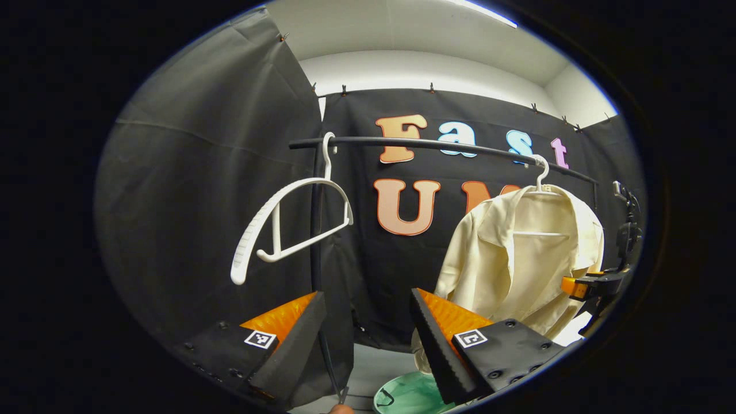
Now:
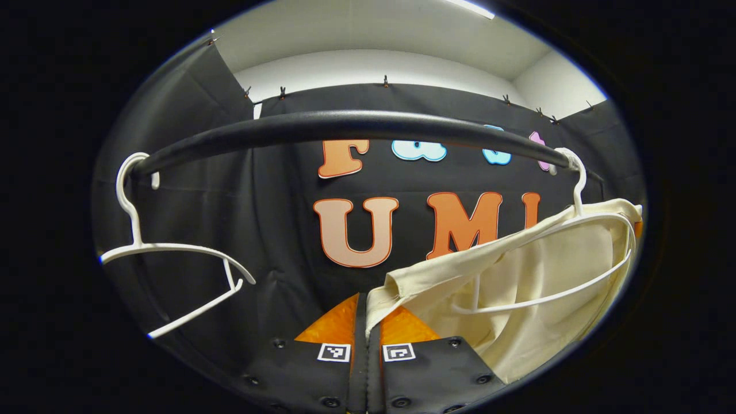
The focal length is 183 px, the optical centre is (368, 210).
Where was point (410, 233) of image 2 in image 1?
[447, 210]
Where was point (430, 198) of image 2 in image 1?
[464, 185]
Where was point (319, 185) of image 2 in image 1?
[379, 168]
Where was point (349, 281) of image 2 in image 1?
[395, 246]
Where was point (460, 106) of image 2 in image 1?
[493, 111]
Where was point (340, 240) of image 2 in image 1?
[392, 211]
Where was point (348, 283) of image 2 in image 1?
[393, 248]
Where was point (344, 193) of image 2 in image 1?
[398, 175]
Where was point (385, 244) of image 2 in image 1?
[427, 217]
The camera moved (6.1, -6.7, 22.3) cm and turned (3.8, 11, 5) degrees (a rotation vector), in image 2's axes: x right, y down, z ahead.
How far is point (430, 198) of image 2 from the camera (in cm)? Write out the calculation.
In image 1: (464, 185)
Lens distortion: too large to triangulate
Depth ≈ 70.2 cm
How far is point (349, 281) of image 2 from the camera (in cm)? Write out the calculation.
In image 1: (395, 246)
Lens distortion: too large to triangulate
Depth ≈ 73.9 cm
